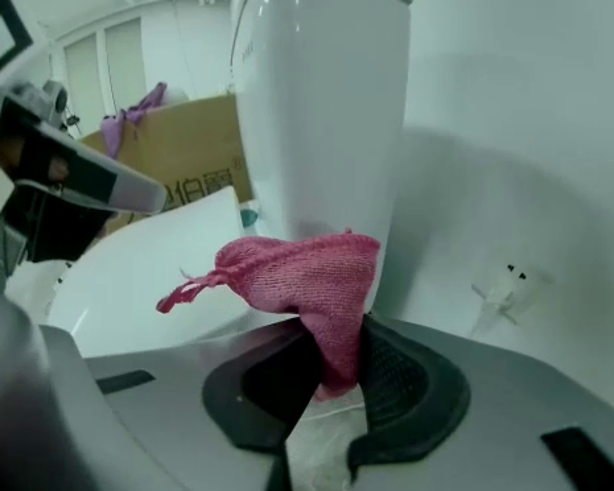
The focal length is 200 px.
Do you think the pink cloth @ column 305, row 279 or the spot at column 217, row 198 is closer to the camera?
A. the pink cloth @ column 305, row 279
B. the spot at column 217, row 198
A. the pink cloth @ column 305, row 279
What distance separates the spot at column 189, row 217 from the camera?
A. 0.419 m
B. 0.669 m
A. 0.419 m
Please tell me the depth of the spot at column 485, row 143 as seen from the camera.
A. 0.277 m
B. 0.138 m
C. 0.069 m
B. 0.138 m
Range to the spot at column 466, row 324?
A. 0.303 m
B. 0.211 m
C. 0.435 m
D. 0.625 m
B. 0.211 m
